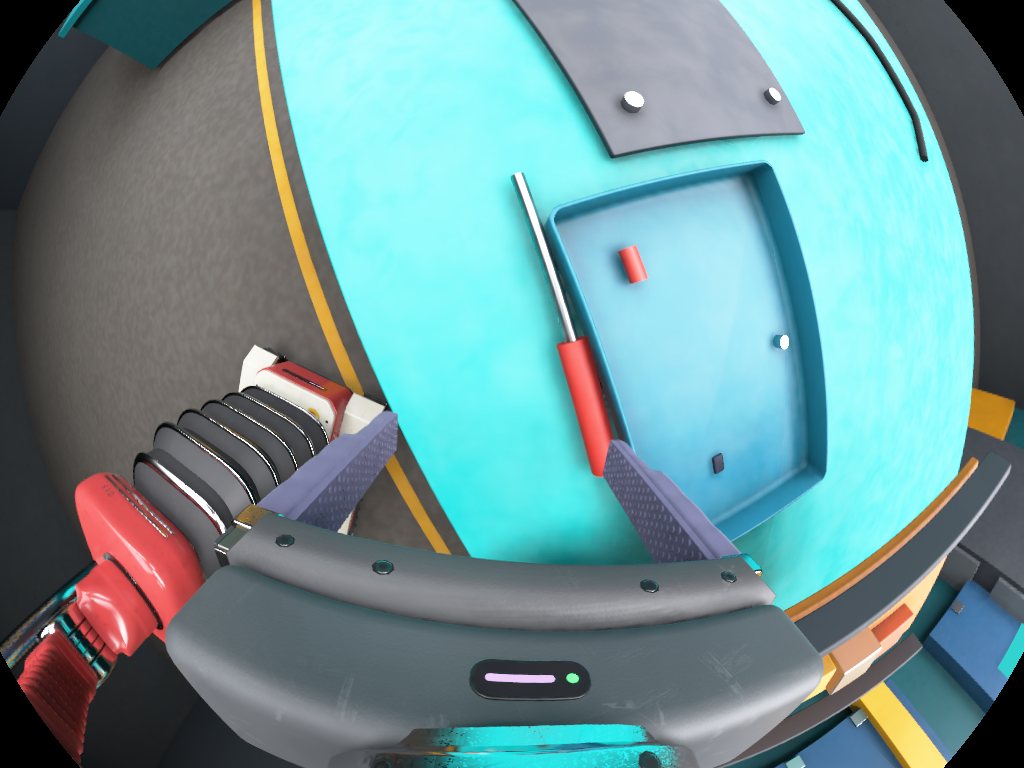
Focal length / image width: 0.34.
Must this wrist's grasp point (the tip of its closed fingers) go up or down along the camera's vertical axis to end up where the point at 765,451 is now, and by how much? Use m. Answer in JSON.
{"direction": "down", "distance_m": 0.026}

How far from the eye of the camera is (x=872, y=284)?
23.5 cm

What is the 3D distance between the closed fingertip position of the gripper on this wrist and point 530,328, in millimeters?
85

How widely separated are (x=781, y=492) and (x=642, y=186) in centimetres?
30.5

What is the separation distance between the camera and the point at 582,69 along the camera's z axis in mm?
187

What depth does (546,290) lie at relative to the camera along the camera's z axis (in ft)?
0.768

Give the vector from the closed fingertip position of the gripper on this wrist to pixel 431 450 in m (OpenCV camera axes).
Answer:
(-0.055, 0.013, 0.050)

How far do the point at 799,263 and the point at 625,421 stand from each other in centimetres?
20.3

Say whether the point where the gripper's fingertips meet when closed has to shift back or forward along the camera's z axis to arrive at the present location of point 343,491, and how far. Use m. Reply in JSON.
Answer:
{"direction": "back", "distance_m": 0.083}

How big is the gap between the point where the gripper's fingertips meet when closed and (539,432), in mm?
56

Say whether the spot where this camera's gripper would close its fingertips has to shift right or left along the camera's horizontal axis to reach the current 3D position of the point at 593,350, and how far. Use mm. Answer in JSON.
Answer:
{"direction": "right", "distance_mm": 59}

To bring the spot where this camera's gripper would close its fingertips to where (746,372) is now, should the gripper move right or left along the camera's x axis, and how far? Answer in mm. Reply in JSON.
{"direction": "right", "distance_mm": 203}

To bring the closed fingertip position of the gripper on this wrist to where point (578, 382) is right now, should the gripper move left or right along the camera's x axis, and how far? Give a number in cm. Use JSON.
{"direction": "right", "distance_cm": 4.9}

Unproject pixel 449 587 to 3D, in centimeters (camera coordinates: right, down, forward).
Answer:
(-1.2, 4.1, 6.0)

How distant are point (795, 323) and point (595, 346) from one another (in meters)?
0.204

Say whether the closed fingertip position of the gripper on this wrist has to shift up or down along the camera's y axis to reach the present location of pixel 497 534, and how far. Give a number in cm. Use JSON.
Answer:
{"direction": "down", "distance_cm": 8.8}

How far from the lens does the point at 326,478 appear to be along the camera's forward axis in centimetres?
11.1

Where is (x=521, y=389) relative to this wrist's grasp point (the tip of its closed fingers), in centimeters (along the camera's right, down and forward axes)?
(1.2, -3.3, 4.3)

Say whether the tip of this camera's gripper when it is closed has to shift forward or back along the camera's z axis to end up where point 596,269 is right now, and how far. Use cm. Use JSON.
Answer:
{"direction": "forward", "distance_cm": 2.4}

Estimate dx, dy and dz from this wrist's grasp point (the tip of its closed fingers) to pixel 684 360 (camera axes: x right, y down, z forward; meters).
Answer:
(0.137, -0.055, 0.039)
